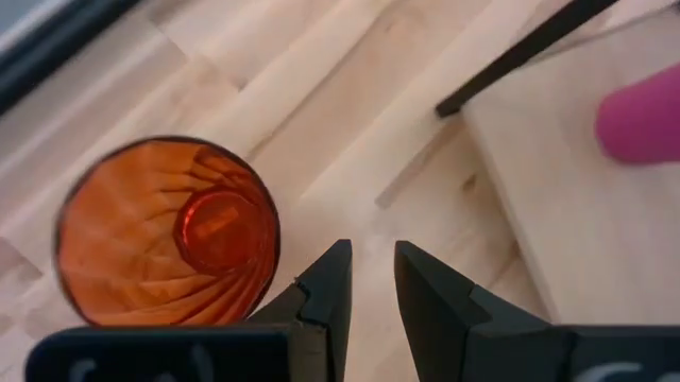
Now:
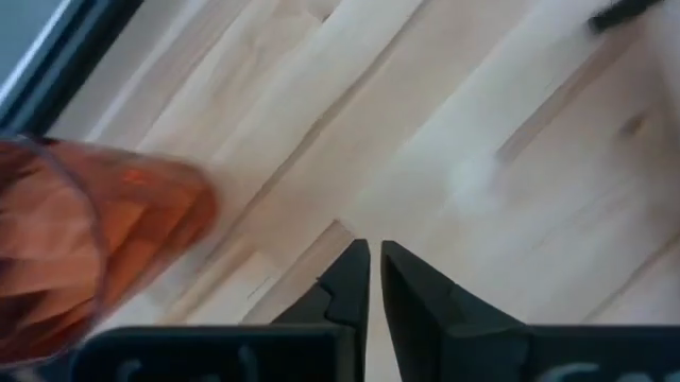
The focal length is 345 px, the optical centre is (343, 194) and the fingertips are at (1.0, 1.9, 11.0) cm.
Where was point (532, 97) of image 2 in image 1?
[401, 158]
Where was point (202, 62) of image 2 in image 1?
[126, 117]
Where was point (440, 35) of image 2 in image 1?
[334, 106]
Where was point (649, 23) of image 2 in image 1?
[466, 118]
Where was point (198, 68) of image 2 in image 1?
[121, 122]
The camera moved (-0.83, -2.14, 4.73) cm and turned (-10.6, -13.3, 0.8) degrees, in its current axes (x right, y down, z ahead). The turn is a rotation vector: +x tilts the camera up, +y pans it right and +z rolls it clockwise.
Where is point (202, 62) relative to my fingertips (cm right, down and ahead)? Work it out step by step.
In image 1: (126, 117)
Lens distortion: small, but the parallax is too slight for a reliable depth
Depth ~ 24.9 cm
Right of the camera ~ -10.2 cm
Down from the camera ~ -9.7 cm
From the fingertips = (right, down, depth) - fingertips = (-10.2, -9.7, 24.9) - (1.0, 1.9, 11.0) = (-11.2, -11.6, 13.9) cm
If I closed now, would that point be between the fingertips? no
